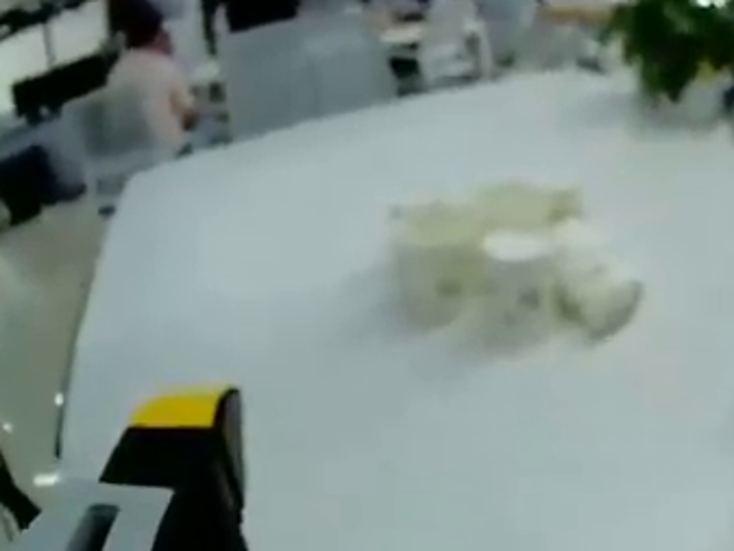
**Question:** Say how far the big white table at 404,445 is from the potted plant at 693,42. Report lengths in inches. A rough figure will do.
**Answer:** They're about 31 in apart.

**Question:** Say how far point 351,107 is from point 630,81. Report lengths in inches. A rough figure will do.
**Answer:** They're about 30 in apart.

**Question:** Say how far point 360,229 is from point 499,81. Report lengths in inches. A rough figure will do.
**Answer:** They're about 34 in apart.

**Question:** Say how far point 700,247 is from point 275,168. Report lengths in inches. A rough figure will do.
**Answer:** They're about 28 in apart.

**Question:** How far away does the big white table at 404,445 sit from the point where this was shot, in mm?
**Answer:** About 303 mm from the camera.

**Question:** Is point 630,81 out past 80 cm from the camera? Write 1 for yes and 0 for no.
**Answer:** 1

